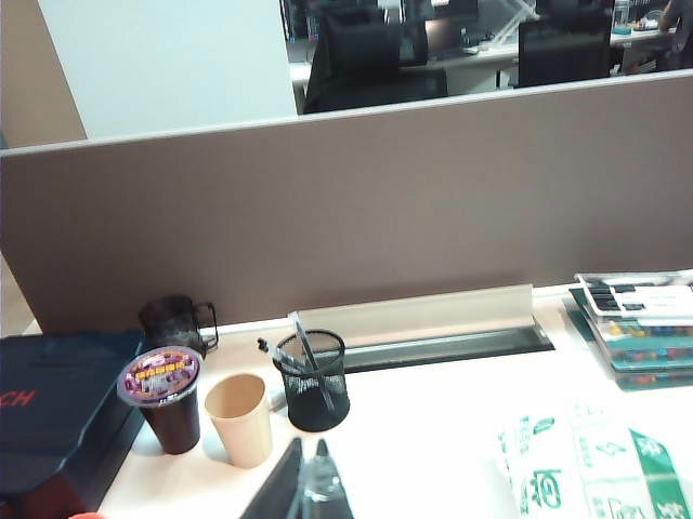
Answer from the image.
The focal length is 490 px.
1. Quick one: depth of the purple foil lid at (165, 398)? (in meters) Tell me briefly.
Around 0.548 m.
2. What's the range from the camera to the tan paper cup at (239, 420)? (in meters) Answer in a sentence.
The tan paper cup at (239, 420) sits about 0.534 m away.
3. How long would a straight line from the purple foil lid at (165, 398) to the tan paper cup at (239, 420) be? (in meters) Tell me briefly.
About 0.089 m, straight-line.
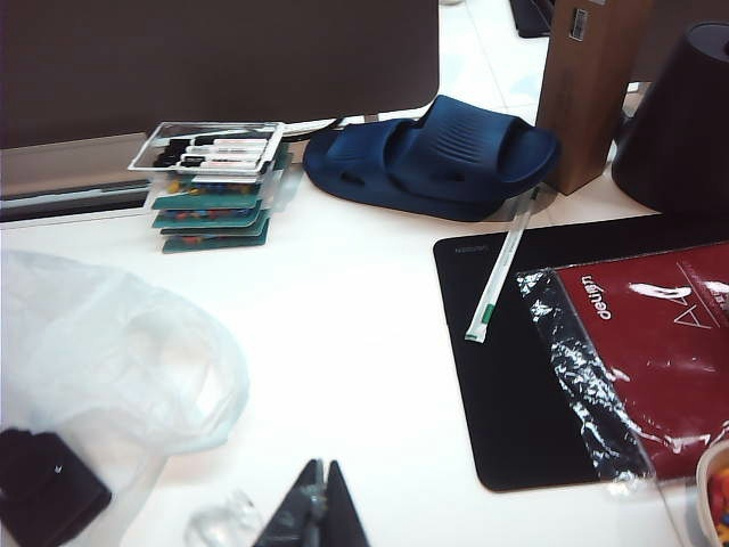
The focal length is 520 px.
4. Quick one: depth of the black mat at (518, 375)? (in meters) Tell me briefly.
Around 0.473 m.
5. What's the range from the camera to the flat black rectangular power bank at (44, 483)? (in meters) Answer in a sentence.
The flat black rectangular power bank at (44, 483) sits about 0.438 m away.
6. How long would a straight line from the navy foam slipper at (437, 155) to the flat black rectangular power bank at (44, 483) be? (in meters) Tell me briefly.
About 0.483 m, straight-line.
